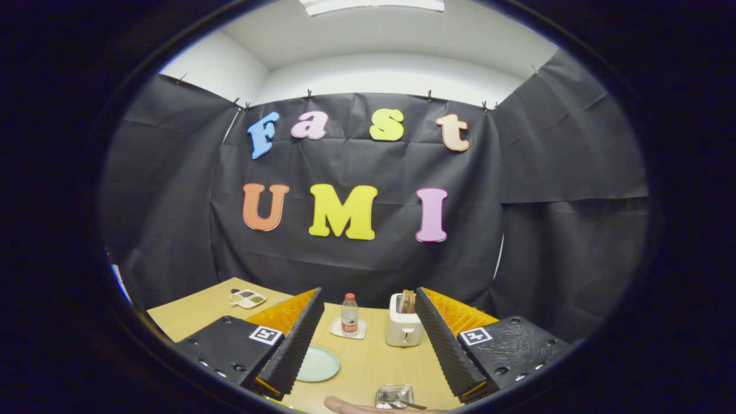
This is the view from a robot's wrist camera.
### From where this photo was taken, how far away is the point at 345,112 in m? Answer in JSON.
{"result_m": 1.017}

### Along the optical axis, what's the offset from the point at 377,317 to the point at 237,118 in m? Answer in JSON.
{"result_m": 0.337}

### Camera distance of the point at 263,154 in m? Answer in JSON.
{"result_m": 1.020}

